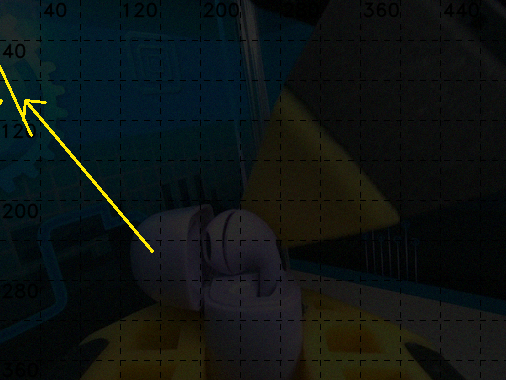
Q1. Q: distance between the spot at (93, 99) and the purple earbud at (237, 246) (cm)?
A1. 57.4 centimeters

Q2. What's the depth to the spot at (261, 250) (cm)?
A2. 6.8 centimeters

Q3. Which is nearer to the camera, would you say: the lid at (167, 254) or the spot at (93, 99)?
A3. the lid at (167, 254)

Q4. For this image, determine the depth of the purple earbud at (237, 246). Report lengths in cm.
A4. 6.7 centimeters

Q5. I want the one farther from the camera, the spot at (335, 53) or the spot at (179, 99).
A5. the spot at (179, 99)

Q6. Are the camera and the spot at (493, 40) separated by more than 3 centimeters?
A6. yes

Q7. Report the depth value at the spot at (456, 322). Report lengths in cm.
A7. 54.7 centimeters

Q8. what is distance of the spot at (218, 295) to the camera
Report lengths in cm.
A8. 6.1 centimeters

